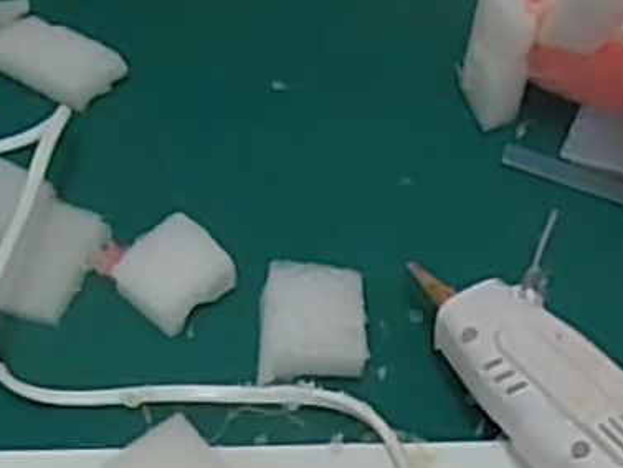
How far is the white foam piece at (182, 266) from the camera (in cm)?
38.0
